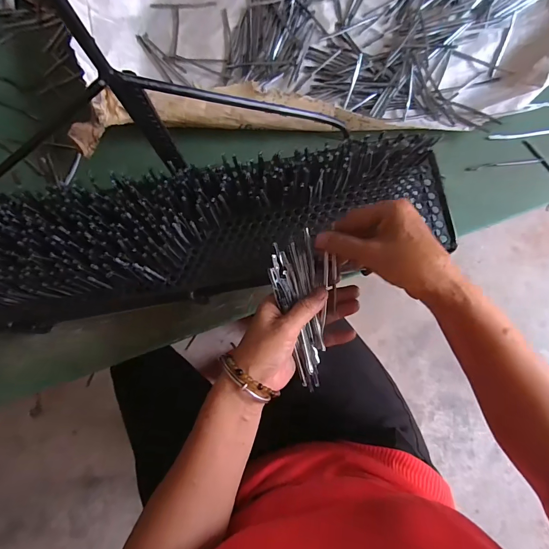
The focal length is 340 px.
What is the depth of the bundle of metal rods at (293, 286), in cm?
34.4
